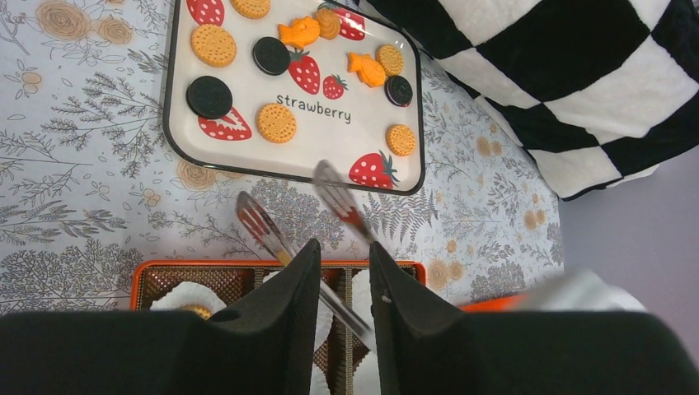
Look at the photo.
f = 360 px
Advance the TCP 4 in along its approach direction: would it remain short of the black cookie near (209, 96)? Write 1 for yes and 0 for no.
1

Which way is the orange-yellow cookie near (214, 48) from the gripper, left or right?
Left.

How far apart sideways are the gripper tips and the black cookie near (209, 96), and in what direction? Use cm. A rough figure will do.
15 cm left.

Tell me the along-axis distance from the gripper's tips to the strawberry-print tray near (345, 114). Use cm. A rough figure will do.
32 cm.

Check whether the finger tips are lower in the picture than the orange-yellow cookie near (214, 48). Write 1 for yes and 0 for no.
1.

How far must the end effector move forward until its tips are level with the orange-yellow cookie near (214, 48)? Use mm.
304 mm.

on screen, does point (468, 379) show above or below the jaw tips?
Below.

